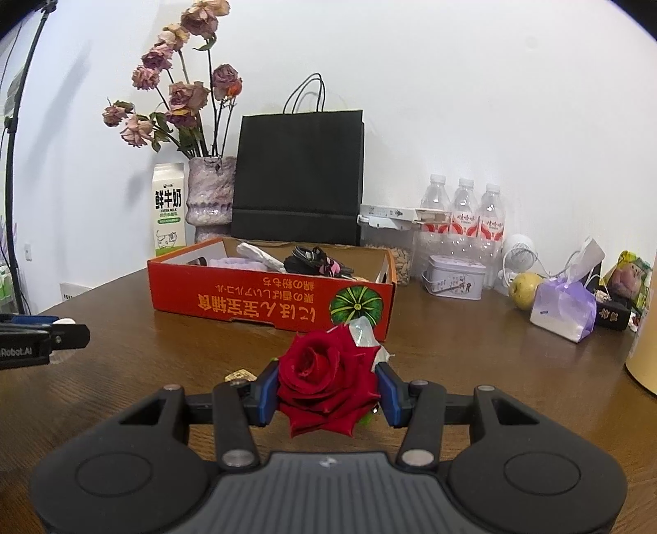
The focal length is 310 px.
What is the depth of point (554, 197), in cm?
53.9
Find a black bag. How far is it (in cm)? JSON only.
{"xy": [299, 165], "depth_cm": 53.3}
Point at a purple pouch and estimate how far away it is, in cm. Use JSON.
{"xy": [564, 308], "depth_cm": 36.6}
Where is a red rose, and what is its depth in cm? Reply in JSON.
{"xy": [327, 390], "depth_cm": 12.2}
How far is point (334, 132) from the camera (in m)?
0.499
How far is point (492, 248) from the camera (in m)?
0.561
